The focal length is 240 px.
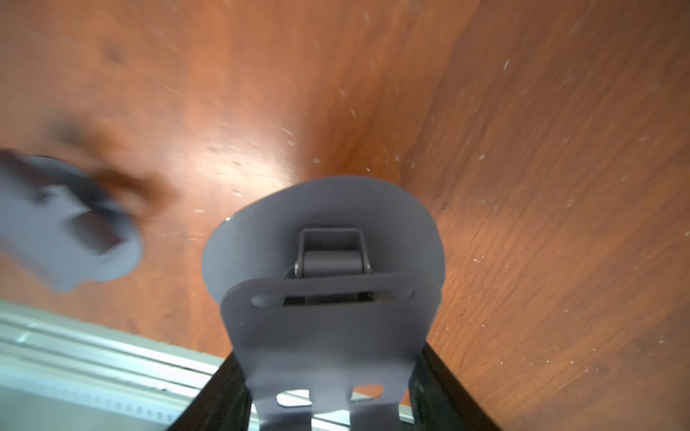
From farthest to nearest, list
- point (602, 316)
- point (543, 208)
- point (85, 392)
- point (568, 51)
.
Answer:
point (85, 392), point (602, 316), point (543, 208), point (568, 51)

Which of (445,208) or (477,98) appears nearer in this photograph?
(477,98)

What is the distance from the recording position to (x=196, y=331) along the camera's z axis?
19.4 centimetres

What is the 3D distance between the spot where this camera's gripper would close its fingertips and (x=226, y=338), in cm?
14.0

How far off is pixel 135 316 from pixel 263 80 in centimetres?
20.0

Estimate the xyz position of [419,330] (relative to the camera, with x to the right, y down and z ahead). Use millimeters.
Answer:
(25, 32, 70)

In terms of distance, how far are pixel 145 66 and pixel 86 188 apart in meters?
0.080

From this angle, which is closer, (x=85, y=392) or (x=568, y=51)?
(x=568, y=51)

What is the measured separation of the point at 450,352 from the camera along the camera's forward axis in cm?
18.7

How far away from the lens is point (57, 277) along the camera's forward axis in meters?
0.150

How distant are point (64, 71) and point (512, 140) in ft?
0.682

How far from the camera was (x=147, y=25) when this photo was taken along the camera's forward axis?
100 millimetres

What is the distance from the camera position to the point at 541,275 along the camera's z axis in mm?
147

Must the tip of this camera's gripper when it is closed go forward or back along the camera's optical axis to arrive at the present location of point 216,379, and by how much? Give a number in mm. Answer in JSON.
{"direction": "back", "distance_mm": 23}

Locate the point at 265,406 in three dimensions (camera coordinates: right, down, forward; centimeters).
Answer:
(-2.4, 6.4, 8.5)

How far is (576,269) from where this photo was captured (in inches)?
5.65

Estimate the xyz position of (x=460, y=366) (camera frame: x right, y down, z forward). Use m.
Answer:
(0.103, 0.117, 0.195)

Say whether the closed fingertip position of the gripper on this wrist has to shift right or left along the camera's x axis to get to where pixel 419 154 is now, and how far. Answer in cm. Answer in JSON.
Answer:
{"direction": "right", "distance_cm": 4.2}

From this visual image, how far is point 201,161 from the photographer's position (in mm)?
126

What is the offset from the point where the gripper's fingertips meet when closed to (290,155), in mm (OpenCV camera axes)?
(-22, -77, 27)

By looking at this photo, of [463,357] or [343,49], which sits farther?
[463,357]

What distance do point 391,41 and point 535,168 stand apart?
0.294ft

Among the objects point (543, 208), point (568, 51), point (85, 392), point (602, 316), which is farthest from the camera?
point (85, 392)

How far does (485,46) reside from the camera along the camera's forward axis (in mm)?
97

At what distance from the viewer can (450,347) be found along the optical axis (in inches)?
7.24

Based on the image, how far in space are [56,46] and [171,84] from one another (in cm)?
4.9

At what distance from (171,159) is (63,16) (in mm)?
63
